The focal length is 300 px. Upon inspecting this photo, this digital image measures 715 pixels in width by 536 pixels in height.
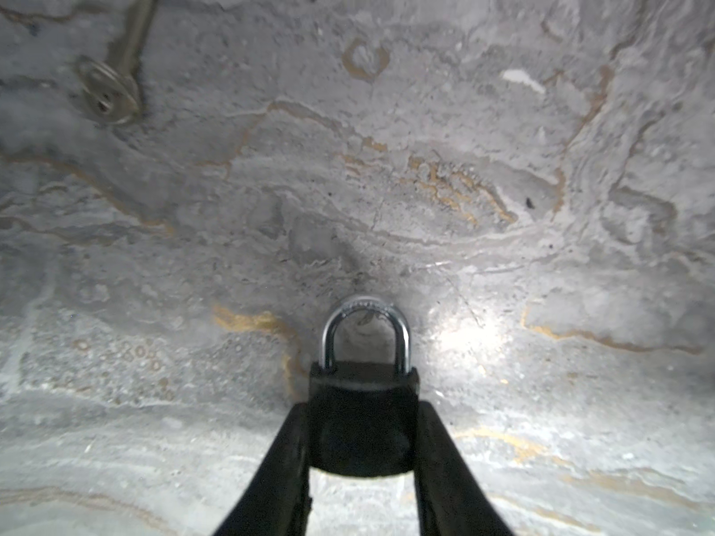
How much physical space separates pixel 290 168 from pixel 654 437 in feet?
0.547

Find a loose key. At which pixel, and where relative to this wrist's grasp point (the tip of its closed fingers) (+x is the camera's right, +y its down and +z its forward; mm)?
(107, 92), offset (-81, -98, -2)

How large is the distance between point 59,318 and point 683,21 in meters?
0.228

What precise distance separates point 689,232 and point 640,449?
80mm

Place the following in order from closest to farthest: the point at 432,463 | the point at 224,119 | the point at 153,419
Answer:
the point at 432,463
the point at 224,119
the point at 153,419

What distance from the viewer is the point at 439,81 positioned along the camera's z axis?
0.092 m

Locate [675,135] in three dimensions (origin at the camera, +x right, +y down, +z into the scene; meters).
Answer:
(0.105, -0.041, 0.094)

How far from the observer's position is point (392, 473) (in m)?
0.088

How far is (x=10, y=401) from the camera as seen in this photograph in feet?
0.388

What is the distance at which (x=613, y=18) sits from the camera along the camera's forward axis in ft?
0.287

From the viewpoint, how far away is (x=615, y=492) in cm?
12.3

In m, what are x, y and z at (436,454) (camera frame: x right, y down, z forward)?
(0.019, 0.041, 0.073)

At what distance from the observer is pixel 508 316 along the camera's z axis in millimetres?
108

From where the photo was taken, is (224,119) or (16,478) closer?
(224,119)

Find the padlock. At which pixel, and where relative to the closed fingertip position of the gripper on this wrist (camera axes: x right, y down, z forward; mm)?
(362,418), offset (0, -6, -9)

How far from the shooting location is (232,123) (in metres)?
0.096

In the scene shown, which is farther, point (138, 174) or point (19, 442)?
point (19, 442)

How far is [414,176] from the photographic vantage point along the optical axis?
0.099 m

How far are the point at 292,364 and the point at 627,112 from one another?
0.139 m
